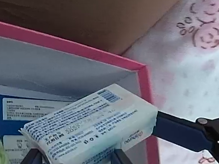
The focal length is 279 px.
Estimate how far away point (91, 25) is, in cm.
23.3
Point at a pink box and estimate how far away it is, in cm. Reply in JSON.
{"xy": [13, 35], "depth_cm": 18.9}
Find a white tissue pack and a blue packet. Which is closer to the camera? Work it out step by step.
White tissue pack: pixel (91, 132), depth: about 16.1 cm
Blue packet: pixel (5, 117), depth: about 25.0 cm
Comparison: 16.1 < 25.0
Closer to the camera: white tissue pack
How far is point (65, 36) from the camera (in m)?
0.236
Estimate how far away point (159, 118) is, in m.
0.178
